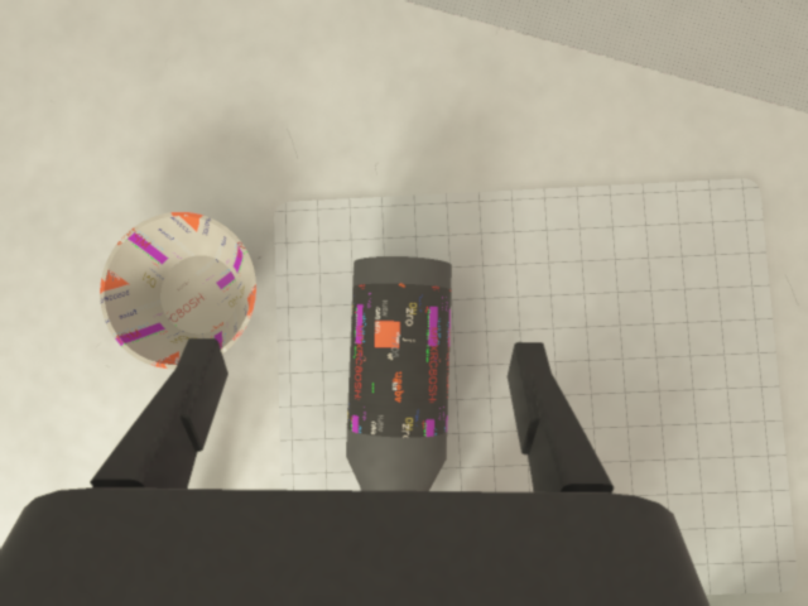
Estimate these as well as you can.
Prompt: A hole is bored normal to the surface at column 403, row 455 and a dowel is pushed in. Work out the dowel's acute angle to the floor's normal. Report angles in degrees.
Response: 9 deg.

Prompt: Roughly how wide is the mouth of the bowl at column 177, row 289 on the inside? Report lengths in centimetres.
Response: 8.8 centimetres.

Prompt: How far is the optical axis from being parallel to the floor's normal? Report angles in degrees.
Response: 4 deg.

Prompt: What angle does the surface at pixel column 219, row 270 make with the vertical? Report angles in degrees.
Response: 89 deg.

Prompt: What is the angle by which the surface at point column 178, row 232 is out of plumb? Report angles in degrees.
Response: 32 deg.

